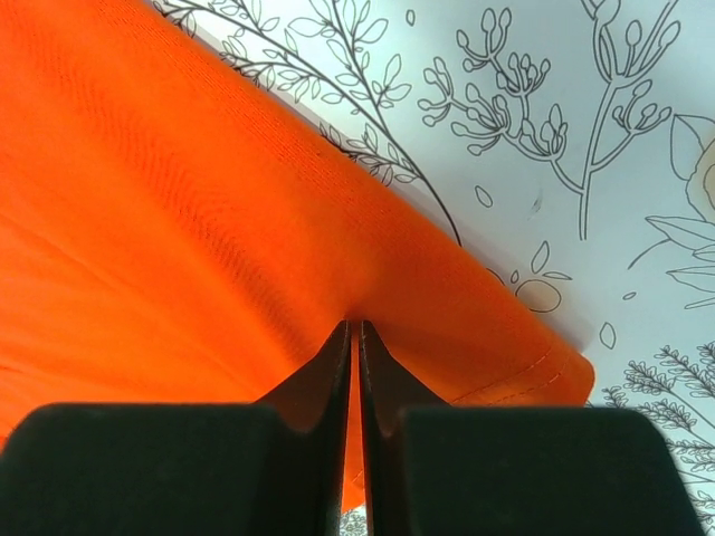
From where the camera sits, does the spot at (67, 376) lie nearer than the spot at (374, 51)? No.
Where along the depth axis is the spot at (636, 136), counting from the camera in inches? Roughly 4.0 in.
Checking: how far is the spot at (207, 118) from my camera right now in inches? Roughly 5.0 in.
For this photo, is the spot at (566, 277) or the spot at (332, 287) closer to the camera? The spot at (566, 277).
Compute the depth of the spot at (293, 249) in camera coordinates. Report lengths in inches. Roughly 5.6 in.
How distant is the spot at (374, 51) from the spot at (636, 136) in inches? Roughly 2.6 in.
